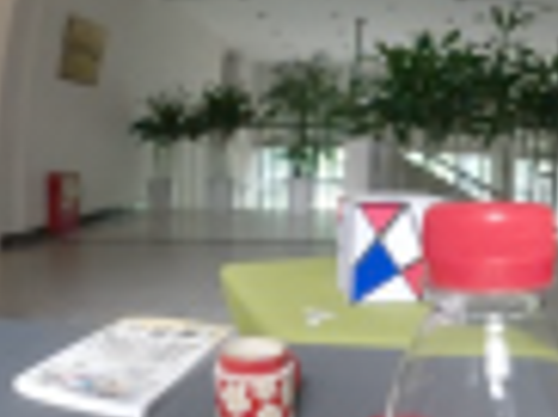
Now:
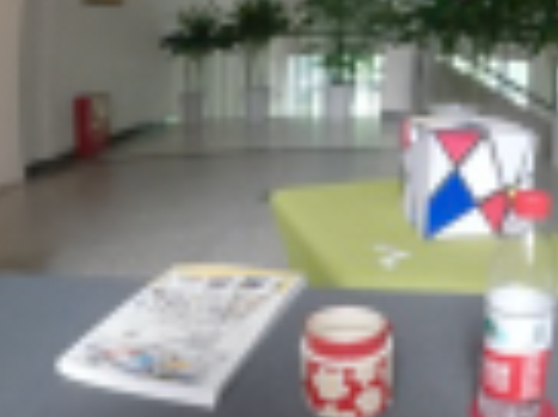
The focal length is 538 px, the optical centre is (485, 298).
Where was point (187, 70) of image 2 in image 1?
[155, 156]
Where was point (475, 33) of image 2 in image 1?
[426, 125]
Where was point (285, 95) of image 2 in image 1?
[248, 187]
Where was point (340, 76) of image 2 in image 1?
[302, 169]
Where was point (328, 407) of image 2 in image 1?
out of view
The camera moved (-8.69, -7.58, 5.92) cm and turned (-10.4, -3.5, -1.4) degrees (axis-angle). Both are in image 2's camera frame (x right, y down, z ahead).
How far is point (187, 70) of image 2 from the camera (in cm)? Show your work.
Match in image 1: (155, 156)
Lens distortion: too large to triangulate
Estimated depth ≈ 569.5 cm
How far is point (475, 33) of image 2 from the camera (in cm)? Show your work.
Match in image 1: (426, 125)
Lens distortion: too large to triangulate
Estimated depth ≈ 340.3 cm
